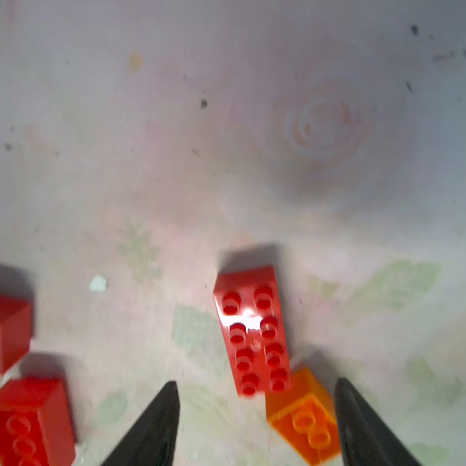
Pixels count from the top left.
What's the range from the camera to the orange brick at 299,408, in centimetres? 15.1 centimetres
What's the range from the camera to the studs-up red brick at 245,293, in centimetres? 12.6 centimetres
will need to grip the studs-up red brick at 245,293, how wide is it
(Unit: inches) 1.2 inches
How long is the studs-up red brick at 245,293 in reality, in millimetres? 61 millimetres
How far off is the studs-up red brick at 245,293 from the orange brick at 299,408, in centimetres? 7.7 centimetres
